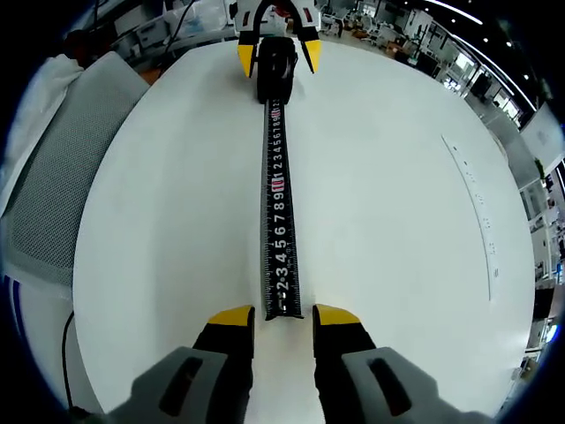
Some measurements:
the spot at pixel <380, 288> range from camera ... 5.5 inches
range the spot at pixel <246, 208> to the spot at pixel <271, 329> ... 4.0 inches
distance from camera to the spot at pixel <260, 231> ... 5.8 inches
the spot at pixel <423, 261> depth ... 5.9 inches
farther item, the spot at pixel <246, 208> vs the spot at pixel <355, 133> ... the spot at pixel <355, 133>
